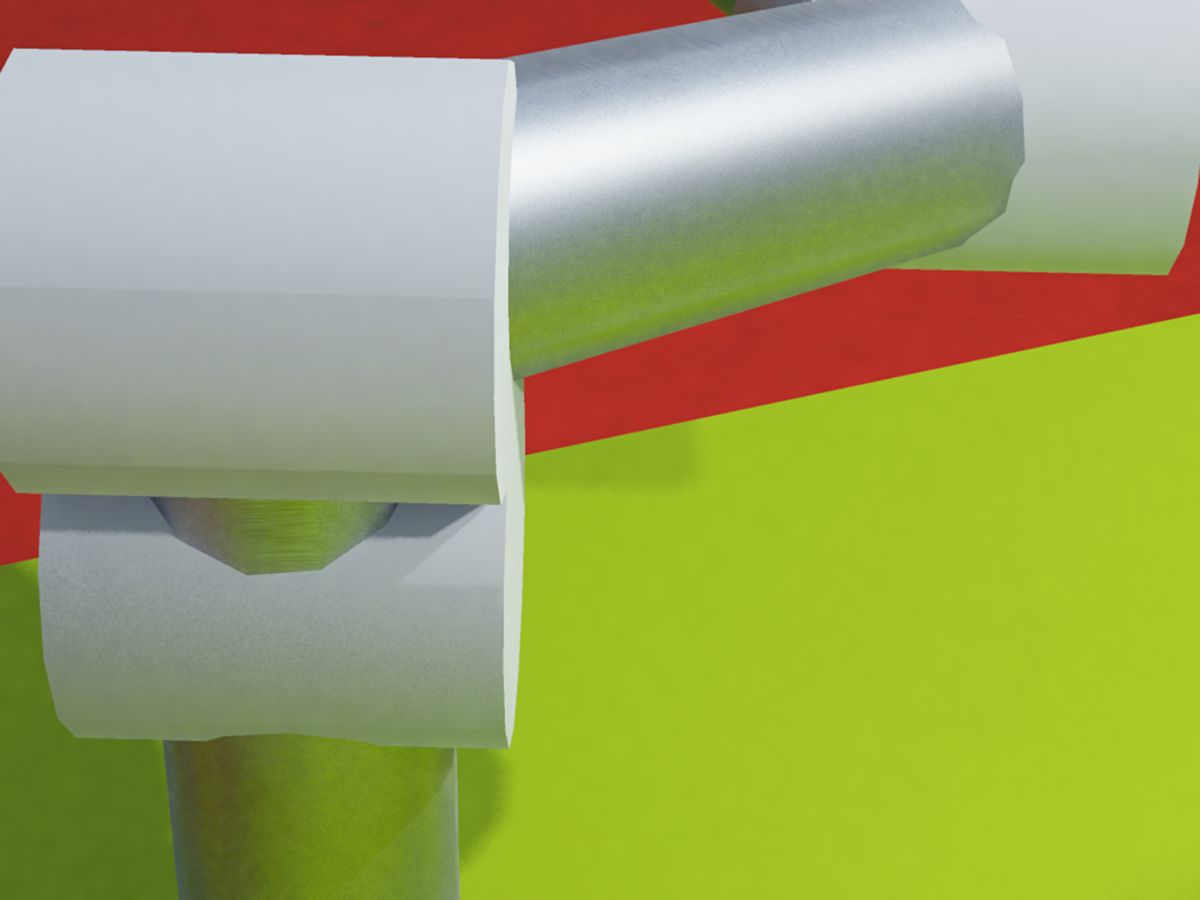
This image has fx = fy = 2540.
(1) depth from camera for the spot at pixel (361, 193)
[inches]
Solution: 19.8 in
(2) From this vantage point, how far off is the spot at pixel (192, 255) (inches)?
Solution: 19.7 in
(3) distance camera the spot at pixel (204, 895)
[inches]
Solution: 25.2 in
